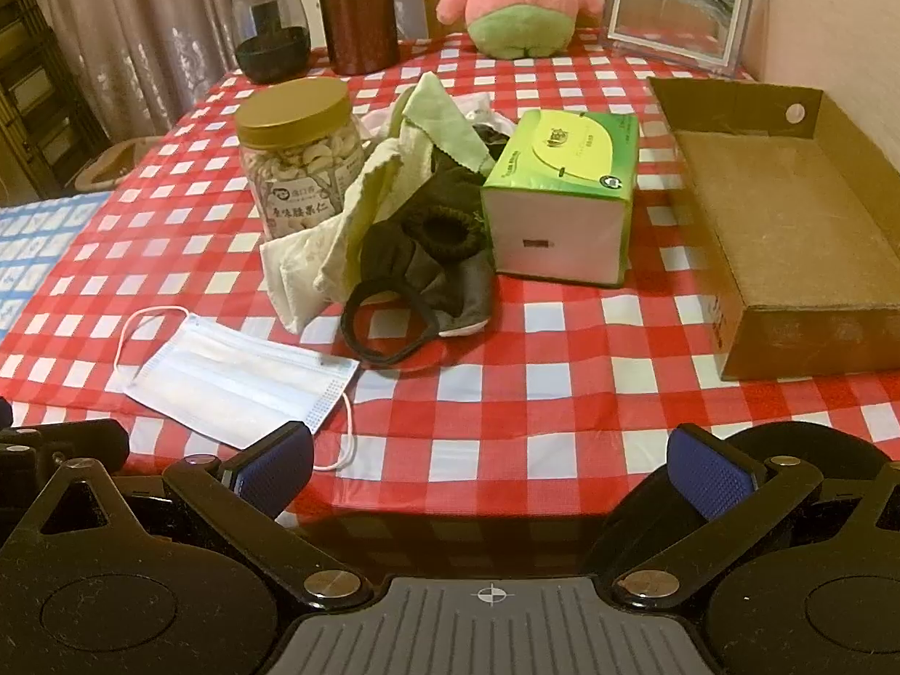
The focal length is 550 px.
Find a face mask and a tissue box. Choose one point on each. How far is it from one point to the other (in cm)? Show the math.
Face mask: pixel (231, 386), depth ≈ 33.8 cm
Tissue box: pixel (558, 192), depth ≈ 33.7 cm
Gap in the image plane ≈ 25.3 cm
Depth gap = 33.8 - 33.7 = 0.1 cm
Total distance = sqrt(gap in the image plane^2 + depth gap^2) = sqrt(25.3^2 + 0.1^2) = 25.3 cm
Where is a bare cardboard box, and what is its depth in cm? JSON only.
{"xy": [829, 271], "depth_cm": 37.5}
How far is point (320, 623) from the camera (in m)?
0.05
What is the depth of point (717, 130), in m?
0.53
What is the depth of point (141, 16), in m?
1.52
